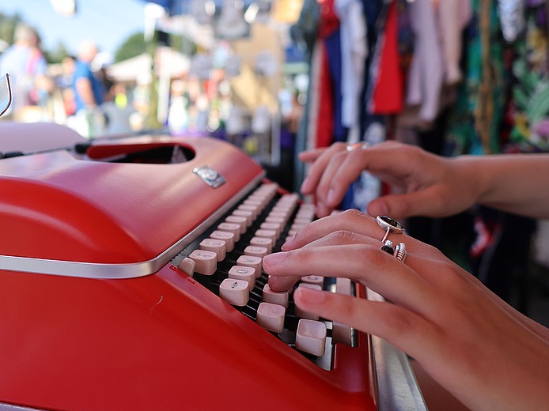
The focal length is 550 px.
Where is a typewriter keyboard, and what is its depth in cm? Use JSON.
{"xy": [249, 280], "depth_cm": 30.2}
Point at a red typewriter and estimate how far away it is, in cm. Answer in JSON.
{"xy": [89, 298], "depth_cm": 28.1}
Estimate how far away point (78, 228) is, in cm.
28.3
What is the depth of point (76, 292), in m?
0.282
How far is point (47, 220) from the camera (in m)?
0.285
